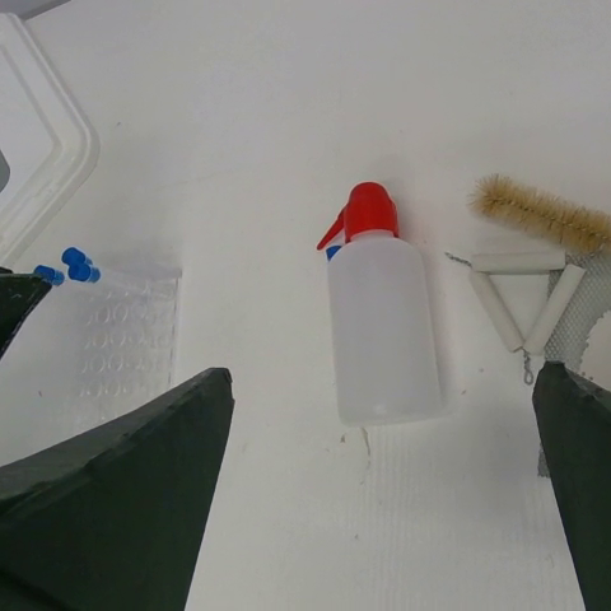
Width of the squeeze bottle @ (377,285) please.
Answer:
5.8cm
